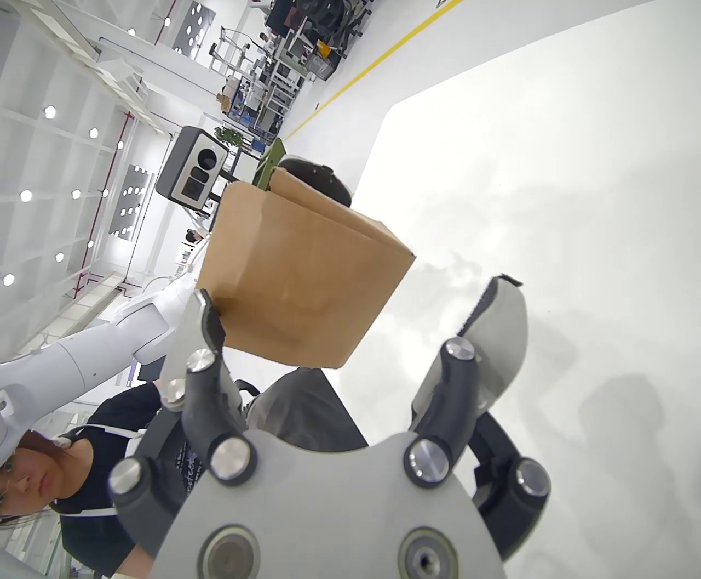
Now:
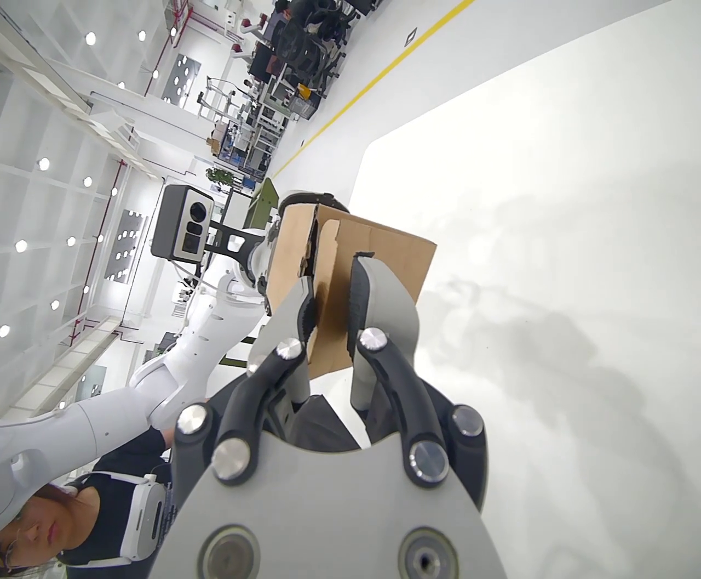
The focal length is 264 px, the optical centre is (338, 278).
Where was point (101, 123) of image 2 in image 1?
[108, 72]
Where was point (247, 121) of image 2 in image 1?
[261, 79]
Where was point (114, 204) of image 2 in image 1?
[119, 158]
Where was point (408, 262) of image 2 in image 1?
moved
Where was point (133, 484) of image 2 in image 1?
[127, 438]
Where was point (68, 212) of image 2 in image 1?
[73, 163]
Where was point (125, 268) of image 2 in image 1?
[129, 225]
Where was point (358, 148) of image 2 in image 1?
[376, 116]
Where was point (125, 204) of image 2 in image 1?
[131, 159]
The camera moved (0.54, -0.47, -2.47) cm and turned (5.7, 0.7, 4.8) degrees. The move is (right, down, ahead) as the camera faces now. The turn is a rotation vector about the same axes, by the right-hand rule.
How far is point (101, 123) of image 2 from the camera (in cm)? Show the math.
Same point in image 1: (108, 72)
Lens distortion: too large to triangulate
Depth ≈ 385.8 cm
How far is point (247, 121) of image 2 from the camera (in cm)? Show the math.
Same point in image 1: (261, 79)
Lens distortion: too large to triangulate
Depth ≈ 507.0 cm
